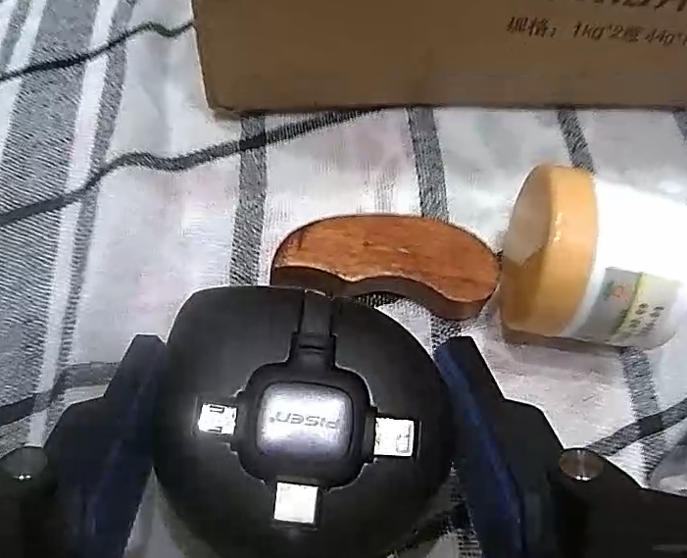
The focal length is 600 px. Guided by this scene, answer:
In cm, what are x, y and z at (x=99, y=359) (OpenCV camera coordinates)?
(-5.6, 2.0, 13.0)

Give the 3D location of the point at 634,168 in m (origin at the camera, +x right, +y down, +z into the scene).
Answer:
(0.094, -0.033, 0.176)

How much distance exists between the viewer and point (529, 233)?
0.134 metres

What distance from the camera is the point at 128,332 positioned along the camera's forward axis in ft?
0.447

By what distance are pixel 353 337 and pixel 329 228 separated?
0.042 m

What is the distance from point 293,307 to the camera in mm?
111

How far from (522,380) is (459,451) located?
4.5 cm

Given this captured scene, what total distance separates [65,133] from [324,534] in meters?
0.139

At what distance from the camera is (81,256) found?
0.143m

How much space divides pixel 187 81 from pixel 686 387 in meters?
0.173

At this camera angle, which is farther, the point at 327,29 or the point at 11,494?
the point at 327,29

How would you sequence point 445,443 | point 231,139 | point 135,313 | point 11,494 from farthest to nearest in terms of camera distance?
point 231,139 → point 135,313 → point 445,443 → point 11,494

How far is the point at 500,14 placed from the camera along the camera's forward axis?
0.142 m

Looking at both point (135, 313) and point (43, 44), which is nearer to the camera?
point (135, 313)

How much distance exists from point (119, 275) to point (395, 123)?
0.298 ft

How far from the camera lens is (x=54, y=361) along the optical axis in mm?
134

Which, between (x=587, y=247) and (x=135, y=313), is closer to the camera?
(x=587, y=247)

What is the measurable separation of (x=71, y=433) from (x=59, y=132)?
117mm

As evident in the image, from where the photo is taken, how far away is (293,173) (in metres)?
0.166

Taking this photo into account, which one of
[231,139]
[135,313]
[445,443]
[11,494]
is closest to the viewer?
[11,494]

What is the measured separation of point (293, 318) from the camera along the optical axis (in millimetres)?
109

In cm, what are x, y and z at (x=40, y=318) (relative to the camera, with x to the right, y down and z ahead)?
(-7.7, 1.2, 14.1)

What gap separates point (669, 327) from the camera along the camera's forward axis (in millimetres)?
124
